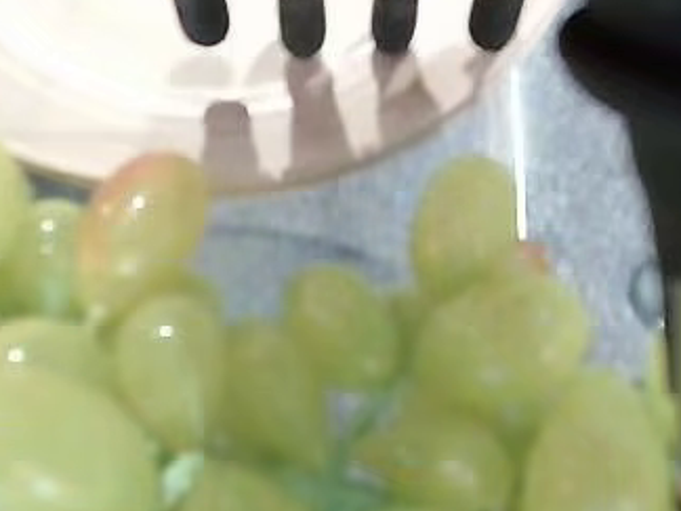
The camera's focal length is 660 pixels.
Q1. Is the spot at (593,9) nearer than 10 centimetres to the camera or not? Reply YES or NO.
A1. YES.

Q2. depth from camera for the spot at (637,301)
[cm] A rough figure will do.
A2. Its depth is about 58 centimetres.

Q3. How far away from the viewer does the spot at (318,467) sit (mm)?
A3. It's roughly 123 millimetres from the lens.

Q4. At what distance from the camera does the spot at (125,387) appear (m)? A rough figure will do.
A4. The depth is 0.12 metres.

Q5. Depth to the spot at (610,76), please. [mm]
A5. 63 millimetres, roughly.

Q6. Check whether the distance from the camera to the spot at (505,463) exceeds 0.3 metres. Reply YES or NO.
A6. NO.

